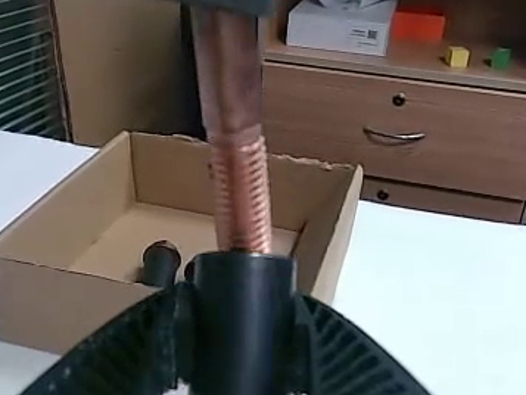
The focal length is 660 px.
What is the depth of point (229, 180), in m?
0.123
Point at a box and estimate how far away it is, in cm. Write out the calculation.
Pixel: (316, 25)
Opposite edges: (289, 18), (389, 27)
Span in the image = √((389 - 289)² + (27 - 18)²) = 100 px
True span ≈ 19.2 cm
Depth = focal length · true span / span in the image = 660 · 19.2 / 100 = 126.7 cm
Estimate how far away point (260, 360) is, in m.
0.122
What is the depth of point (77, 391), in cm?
10.0
